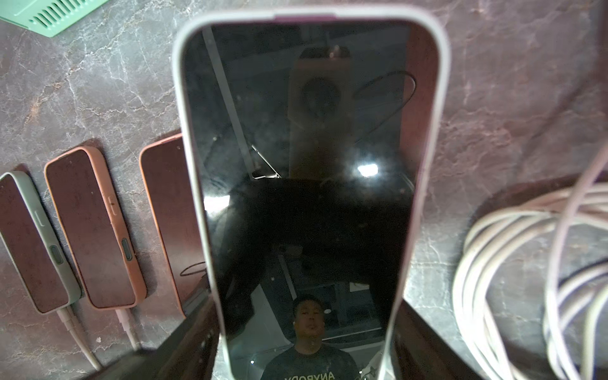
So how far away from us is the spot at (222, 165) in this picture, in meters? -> Estimated at 0.069m.
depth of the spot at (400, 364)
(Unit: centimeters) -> It's roughly 8.2cm from the lens.
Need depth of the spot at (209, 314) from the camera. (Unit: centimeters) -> I'd say 8.3cm.
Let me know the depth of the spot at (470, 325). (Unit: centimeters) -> Approximately 12.6cm.
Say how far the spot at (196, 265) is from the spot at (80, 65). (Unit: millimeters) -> About 204mm.
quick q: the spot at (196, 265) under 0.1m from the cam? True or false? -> False
